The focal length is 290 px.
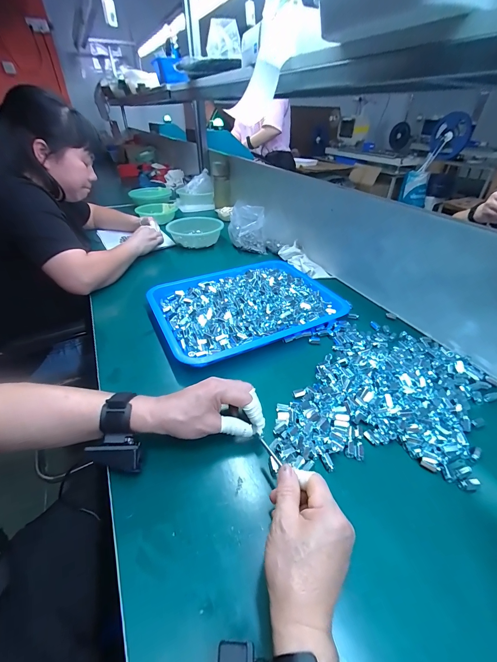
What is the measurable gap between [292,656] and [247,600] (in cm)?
7.7

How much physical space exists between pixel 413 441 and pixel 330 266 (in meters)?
0.545

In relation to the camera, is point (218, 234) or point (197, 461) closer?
point (197, 461)

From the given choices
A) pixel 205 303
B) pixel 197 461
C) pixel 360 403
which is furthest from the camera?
pixel 205 303

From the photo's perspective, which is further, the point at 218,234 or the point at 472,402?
the point at 218,234

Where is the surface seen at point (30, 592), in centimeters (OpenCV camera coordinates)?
(-26.6, 31.9, 35.0)

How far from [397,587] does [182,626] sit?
0.206m

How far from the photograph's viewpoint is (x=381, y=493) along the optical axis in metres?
0.350

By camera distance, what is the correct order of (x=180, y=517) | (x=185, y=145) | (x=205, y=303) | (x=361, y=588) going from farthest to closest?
(x=185, y=145) > (x=205, y=303) > (x=180, y=517) > (x=361, y=588)

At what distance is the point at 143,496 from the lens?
0.340 meters

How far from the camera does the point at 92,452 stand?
1.170 ft

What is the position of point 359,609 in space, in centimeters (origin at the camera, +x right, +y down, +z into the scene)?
(10.2, 25.7, 26.5)

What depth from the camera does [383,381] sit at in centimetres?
45.0

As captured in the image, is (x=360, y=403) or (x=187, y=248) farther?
(x=187, y=248)

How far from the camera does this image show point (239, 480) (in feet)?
1.181

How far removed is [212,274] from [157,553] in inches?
22.13

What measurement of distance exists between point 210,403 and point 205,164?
4.473 ft

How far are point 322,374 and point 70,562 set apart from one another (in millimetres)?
443

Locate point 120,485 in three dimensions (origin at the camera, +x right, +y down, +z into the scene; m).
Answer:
(-0.155, 0.187, 0.347)

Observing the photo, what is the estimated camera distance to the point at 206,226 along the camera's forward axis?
1018 millimetres

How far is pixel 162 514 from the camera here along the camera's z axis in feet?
1.079

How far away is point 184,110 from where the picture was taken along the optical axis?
198.1 cm

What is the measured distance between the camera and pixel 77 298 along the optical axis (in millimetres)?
781
